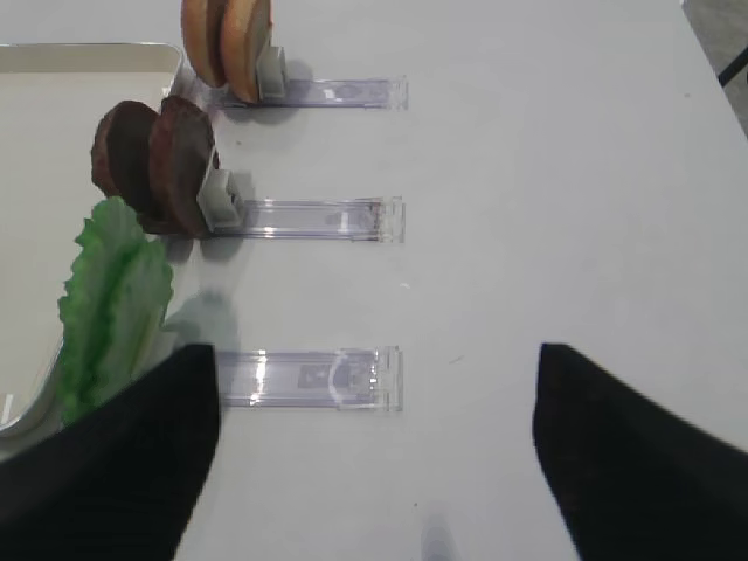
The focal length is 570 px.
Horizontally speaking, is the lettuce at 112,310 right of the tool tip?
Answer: Nope.
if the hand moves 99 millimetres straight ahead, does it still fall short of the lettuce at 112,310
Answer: Yep.
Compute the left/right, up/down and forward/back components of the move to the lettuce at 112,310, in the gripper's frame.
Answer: Left 121 millimetres, then down 50 millimetres, then forward 134 millimetres.
